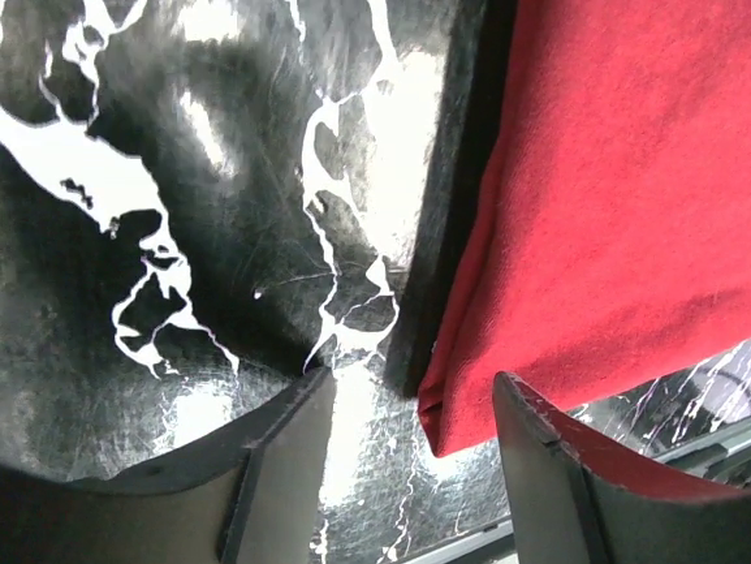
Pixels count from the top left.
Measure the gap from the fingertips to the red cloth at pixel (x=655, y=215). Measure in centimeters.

10.4

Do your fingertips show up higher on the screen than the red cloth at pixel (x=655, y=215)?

no

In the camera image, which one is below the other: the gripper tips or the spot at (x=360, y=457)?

the spot at (x=360, y=457)

